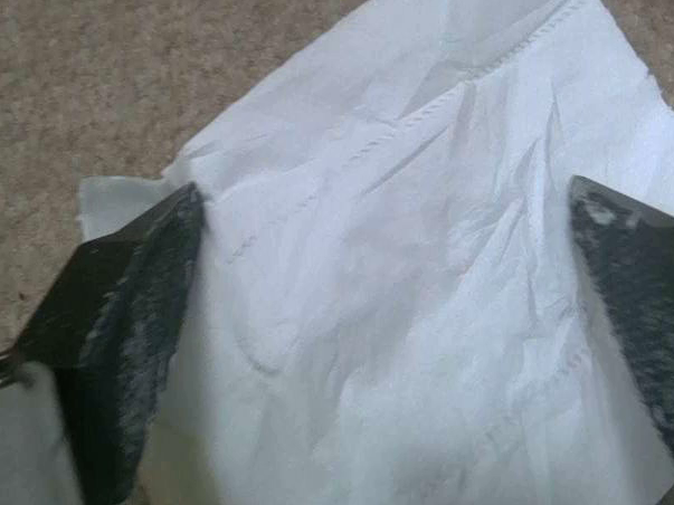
Q1. distance camera point (477, 64)
No need to be exact.
A1. 145 millimetres.

Q2. What depth would a depth sensor at the camera report for point (309, 148)? No need to be exact.
A2. 143 millimetres.

Q3. I'd like the distance from the camera to point (335, 231). No need to be exact.
A3. 138 millimetres.

Q4. Where along the depth axis is point (563, 63), counting from the camera? No need to be exact.
A4. 145 millimetres.

Q5. What's the distance from my viewpoint to point (481, 219)? No need to be exact.
A5. 140 millimetres.

Q6. Point (108, 17): less than 120 millimetres from camera? True or false?
A6. False.

Q7. I need the actual distance from point (481, 219) to point (350, 77), not the on-screen one. No need to be exact.
A7. 45 millimetres.

Q8. What is the depth value of point (350, 77)? No need to be exact.
A8. 145 millimetres.

